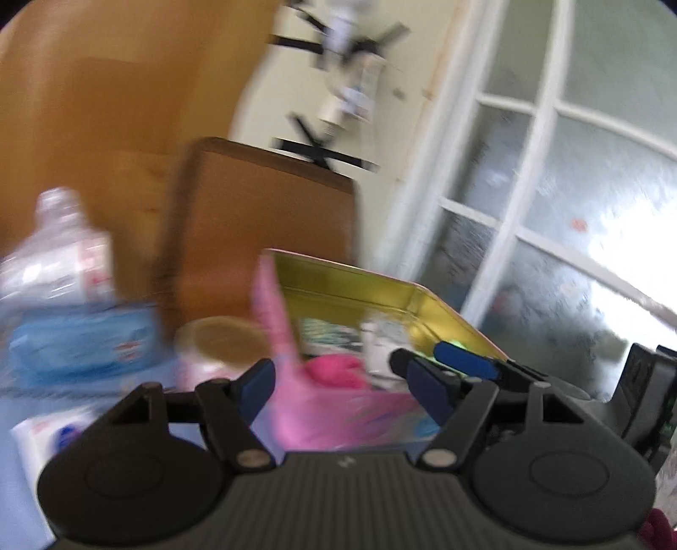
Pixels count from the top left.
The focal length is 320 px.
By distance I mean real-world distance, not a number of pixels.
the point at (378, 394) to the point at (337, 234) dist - 15.4 inches
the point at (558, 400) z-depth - 3.0 inches
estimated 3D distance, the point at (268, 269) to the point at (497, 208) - 18.5 inches
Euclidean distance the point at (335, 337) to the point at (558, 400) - 12.3 inches
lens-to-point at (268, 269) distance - 15.1 inches
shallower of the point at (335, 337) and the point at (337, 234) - The point at (335, 337)
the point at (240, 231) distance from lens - 17.3 inches
